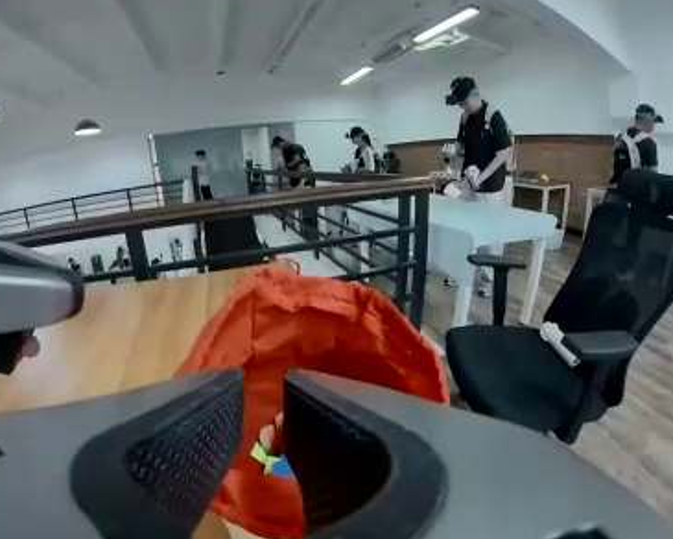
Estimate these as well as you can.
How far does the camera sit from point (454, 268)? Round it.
About 1.5 metres.
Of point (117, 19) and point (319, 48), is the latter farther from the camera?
yep
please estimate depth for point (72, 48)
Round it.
2.3 metres, roughly.
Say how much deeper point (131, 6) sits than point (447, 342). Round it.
Around 0.9 metres, I think.
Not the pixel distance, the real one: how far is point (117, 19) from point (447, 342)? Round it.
It's about 5.1 metres.
